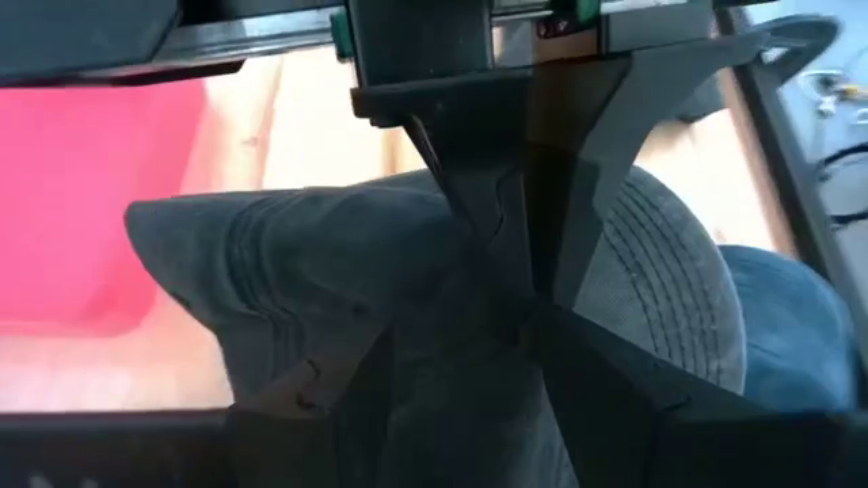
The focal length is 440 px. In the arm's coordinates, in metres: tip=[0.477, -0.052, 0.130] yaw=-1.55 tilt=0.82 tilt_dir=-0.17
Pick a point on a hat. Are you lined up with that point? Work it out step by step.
Hat: at (271, 258)
Going straight down, the gripper lands at: (462, 332)
Gap right in the picture ≈ -0.055 m
Gap up in the picture ≈ 0.023 m
Picture right, in the arm's axes = (cos(yaw), sin(yaw)) = (cos(-1.55), sin(-1.55)) = (0.021, -1.000)
Picture up, in the arm's axes = (-sin(yaw), cos(yaw)) = (1.000, 0.021)
Move = gap right × picture right + gap up × picture up = -0.055 × (0.021, -1.000) + 0.023 × (1.000, 0.021) = (0.022, 0.055) m
Target = tip + move = (0.477, -0.052) + (0.022, 0.055) = (0.499, 0.003) m
Distance to move = √(0.022² + 0.055²) = 0.059 m
Lined up (within 0.02 m)? 0.059 ≥ 0.02, so no
